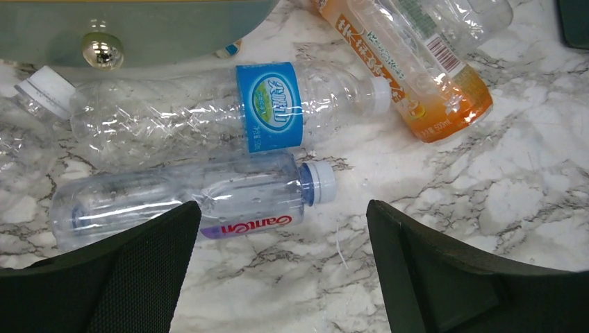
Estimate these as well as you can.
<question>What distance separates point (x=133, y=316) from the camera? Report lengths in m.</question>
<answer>0.087m.</answer>
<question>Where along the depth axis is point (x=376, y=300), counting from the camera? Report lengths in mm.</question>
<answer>260mm.</answer>
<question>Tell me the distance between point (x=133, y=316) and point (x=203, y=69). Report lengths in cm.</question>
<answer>21.1cm.</answer>
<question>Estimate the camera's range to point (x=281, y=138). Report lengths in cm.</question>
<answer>20.9cm.</answer>
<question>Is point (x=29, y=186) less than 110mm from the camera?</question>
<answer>No.</answer>
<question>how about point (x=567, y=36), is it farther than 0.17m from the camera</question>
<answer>Yes.</answer>
